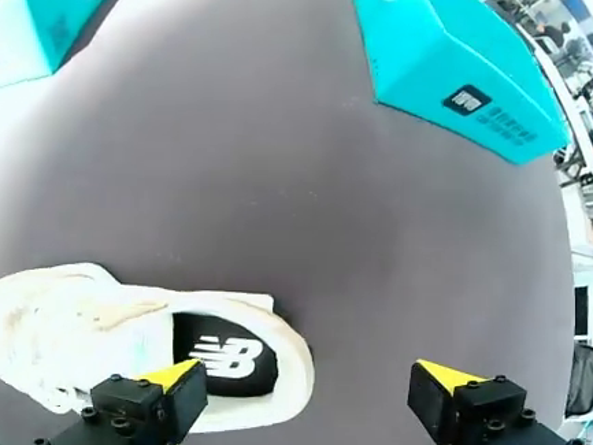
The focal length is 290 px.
For point column 448, row 418 and point column 504, row 348, whose distance to the camera is larger? Answer in a sentence. -> The farther one is point column 504, row 348.
What's the z-distance of point column 81, row 326 from the camera? Answer in a sentence. -> It's about 18.1 cm away.
ok so point column 97, row 243 and point column 451, row 285, which one is further away from the camera in this shot
Answer in a sentence. -> Point column 451, row 285 is the farther one.
From the camera, how far is point column 322, row 15? Answer in a sentence. -> It's about 36.5 cm away.
Estimate, in the real 3D scene, the distance from point column 448, row 418 to point column 322, row 15. Tell me briefly. -> Around 48.9 cm, point to point.
Find the distance between point column 373, row 45 and the camera. Answer in a sentence. -> I'd say 34.8 cm.
Estimate the real-world distance between point column 373, row 45 and point column 451, row 285. Answer in a sentence. -> I get 34.4 cm.
